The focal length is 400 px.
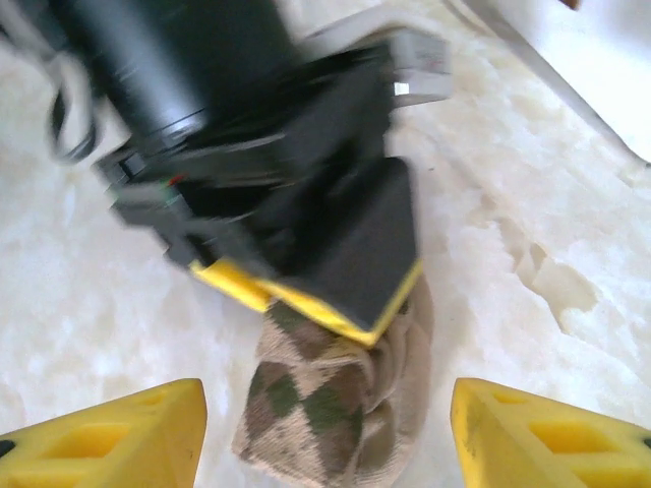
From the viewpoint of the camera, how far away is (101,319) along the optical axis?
204 millimetres

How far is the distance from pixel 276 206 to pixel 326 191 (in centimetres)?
2.2

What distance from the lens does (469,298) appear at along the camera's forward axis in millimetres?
193

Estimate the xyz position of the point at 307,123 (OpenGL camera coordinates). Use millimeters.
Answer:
(-3, 24, -77)

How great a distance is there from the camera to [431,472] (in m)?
0.162

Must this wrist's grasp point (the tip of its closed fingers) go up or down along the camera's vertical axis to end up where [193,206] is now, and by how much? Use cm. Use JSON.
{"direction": "up", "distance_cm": 4.6}

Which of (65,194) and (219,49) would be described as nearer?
(219,49)

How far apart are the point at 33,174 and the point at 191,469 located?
9.93 inches

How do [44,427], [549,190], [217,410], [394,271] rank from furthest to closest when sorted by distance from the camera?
[549,190] > [217,410] > [394,271] > [44,427]

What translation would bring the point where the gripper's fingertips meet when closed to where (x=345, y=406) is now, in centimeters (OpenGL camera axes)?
(0.6, -1.7, -4.0)

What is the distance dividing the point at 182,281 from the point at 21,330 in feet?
0.283

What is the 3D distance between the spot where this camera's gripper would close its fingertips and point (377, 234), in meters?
0.048

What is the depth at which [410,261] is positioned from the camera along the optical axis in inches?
5.25

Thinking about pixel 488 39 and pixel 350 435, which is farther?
pixel 488 39

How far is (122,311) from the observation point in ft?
0.674

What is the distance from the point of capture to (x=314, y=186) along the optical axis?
0.349 ft

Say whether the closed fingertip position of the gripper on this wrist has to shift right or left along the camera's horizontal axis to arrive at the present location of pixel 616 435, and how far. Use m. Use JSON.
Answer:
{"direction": "right", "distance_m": 0.048}

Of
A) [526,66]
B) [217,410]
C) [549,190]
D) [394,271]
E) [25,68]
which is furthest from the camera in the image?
[25,68]

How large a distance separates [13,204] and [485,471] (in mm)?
287

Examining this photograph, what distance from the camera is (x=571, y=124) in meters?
0.234

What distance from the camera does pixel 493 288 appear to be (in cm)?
19.4

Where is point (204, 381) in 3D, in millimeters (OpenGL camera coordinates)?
(-56, -62, -186)

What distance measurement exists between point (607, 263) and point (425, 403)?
11.5cm

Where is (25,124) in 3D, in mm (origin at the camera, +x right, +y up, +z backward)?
(-208, 86, -275)

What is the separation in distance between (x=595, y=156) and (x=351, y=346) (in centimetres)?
18.7

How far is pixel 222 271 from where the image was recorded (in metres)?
0.140

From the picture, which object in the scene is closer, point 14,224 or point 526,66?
point 14,224
